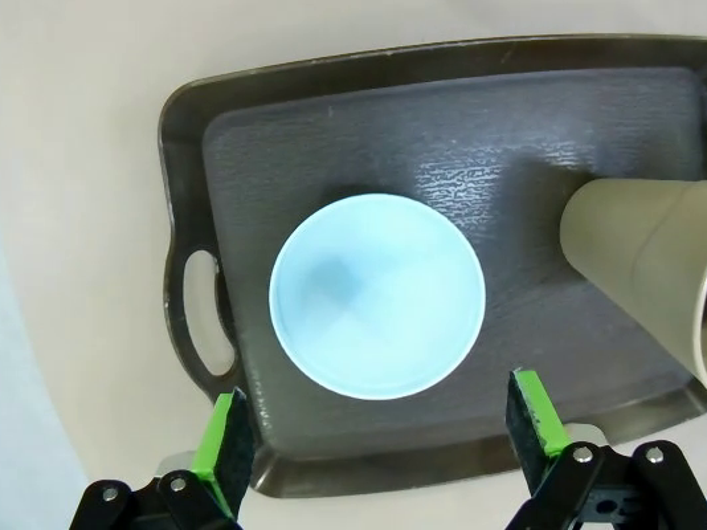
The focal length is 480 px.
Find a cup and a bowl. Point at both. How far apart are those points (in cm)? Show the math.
Cup: pixel (667, 280), depth ≈ 15.8 cm
Bowl: pixel (377, 296), depth ≈ 28.4 cm
Difference across the image ≈ 11.0 cm
Depth difference = 28.4 - 15.8 = 12.6 cm
Distance = √(difference across the image² + depth difference²) = √(11.0² + 12.6²) = 16.7 cm
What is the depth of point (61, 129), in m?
0.293
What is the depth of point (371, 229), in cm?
26.0
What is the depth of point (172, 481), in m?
0.094
